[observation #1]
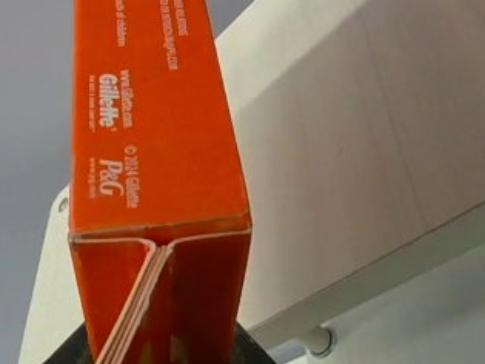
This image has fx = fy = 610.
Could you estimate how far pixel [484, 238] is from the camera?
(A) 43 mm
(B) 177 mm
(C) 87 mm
B

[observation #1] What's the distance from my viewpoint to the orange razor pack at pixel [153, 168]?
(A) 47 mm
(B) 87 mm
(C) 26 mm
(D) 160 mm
B

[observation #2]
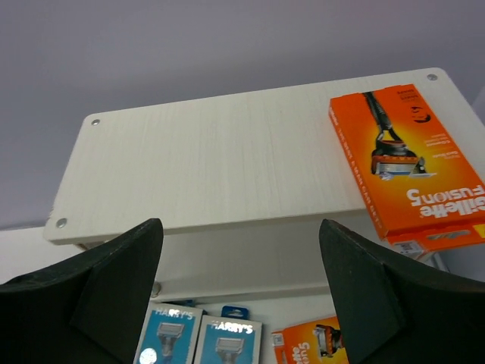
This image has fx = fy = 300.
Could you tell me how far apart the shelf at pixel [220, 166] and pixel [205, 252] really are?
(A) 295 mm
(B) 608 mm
A

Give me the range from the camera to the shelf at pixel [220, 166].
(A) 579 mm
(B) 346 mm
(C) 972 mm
B

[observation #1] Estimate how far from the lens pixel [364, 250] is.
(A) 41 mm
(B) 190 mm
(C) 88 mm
B

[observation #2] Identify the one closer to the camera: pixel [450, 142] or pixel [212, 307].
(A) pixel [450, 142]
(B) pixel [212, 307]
A

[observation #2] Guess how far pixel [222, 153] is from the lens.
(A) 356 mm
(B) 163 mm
A

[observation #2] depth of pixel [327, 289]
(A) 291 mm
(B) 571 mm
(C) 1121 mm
B

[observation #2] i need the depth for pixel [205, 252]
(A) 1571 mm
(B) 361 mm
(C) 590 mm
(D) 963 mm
C

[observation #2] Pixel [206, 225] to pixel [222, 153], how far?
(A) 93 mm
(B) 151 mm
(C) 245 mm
A

